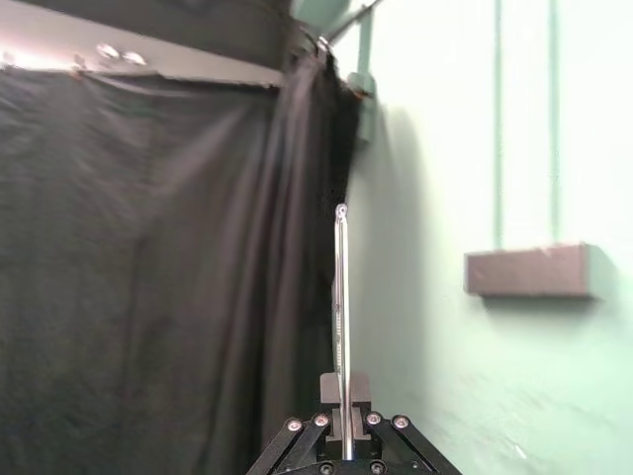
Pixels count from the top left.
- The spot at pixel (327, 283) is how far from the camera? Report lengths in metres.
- Approx. 1.192 m
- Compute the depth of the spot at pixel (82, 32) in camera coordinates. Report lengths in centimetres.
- Approx. 275.0 cm
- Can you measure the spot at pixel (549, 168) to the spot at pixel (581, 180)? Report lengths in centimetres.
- Approx. 7.1 cm
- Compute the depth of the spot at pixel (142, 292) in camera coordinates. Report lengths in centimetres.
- Approx. 127.1 cm
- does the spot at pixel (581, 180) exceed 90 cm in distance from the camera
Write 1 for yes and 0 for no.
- 0
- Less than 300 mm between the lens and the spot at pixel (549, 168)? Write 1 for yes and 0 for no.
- 0
